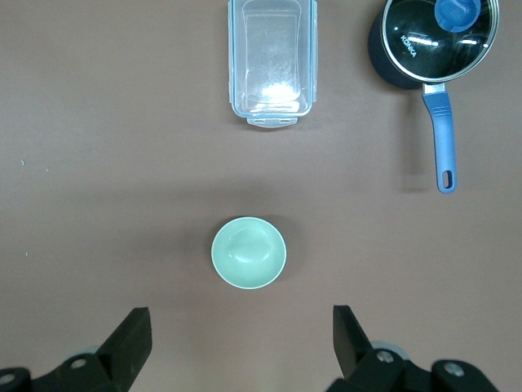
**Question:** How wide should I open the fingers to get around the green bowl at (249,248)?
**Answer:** About 138 millimetres

